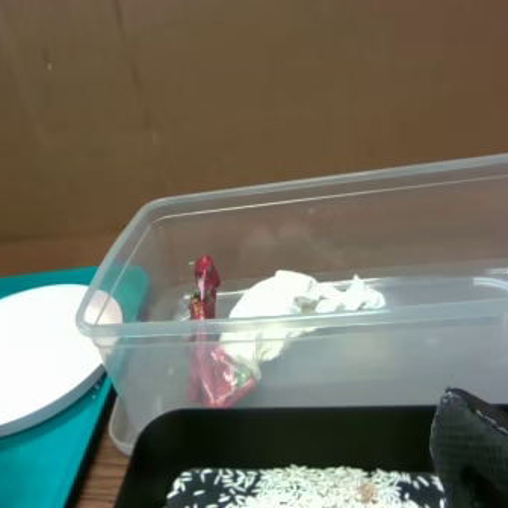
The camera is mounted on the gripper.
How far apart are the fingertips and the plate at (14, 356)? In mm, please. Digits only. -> 382
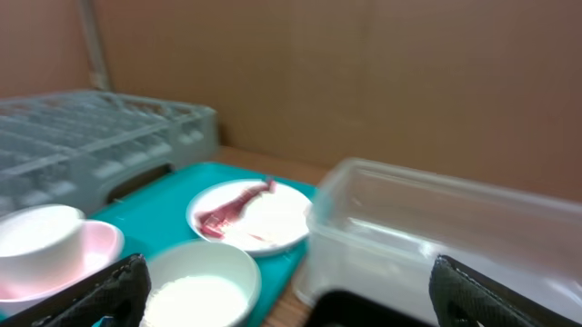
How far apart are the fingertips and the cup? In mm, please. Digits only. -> 286
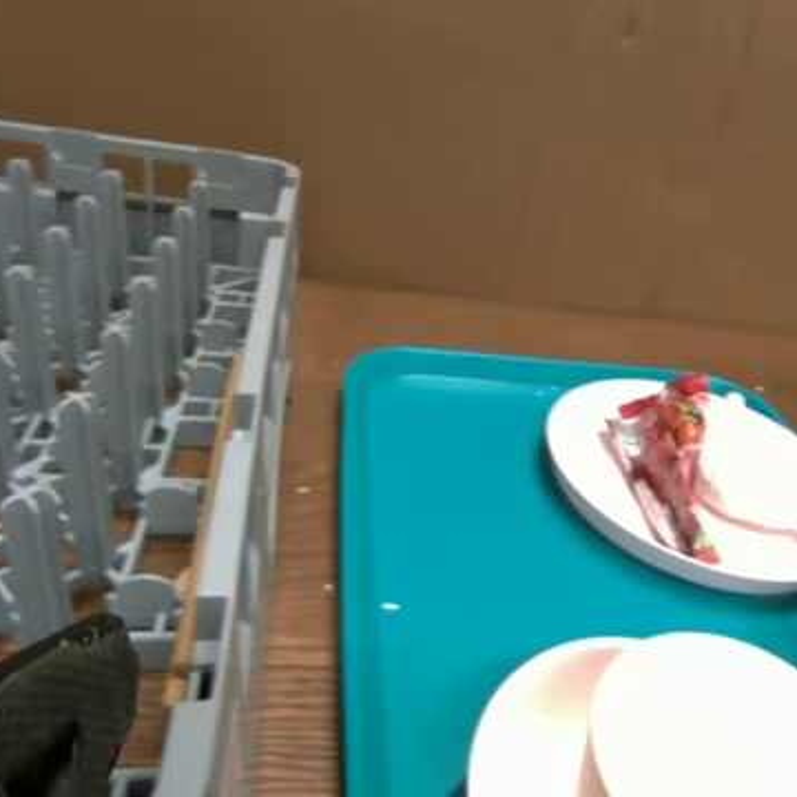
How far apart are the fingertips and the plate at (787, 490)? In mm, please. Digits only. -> 387
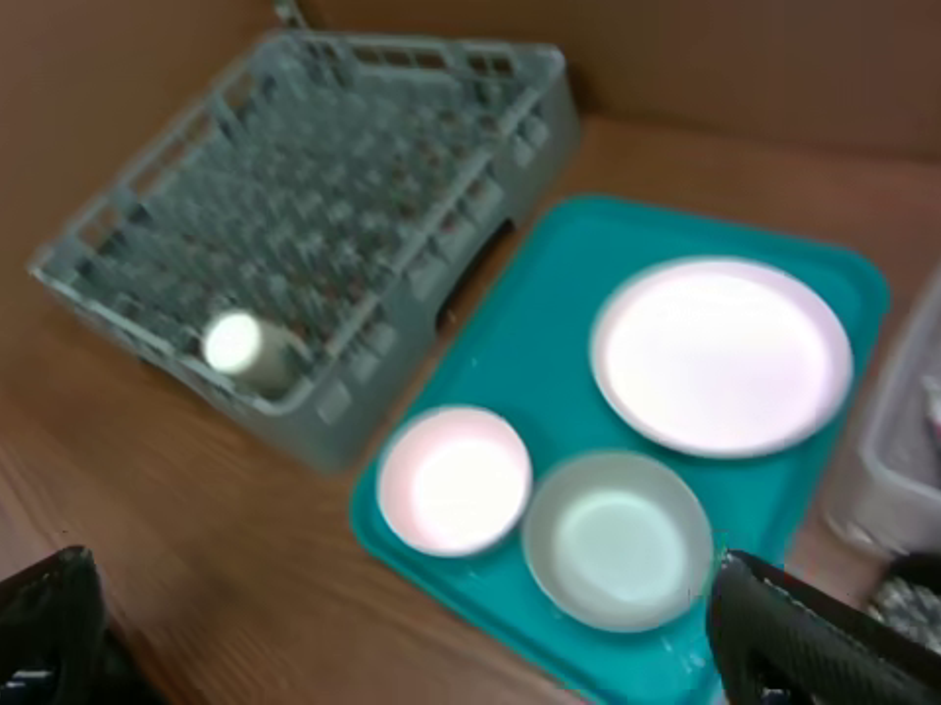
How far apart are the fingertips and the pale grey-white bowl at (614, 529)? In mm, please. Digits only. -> 413
